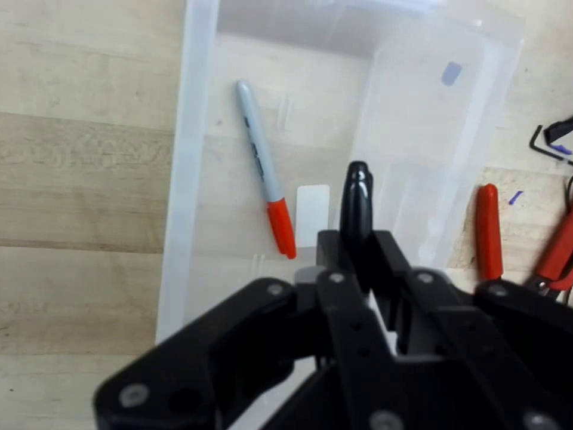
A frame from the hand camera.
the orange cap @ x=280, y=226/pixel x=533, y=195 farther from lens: pixel x=533, y=195
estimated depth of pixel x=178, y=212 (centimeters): 20
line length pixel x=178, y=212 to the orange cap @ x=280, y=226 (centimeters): 13
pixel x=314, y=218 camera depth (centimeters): 34
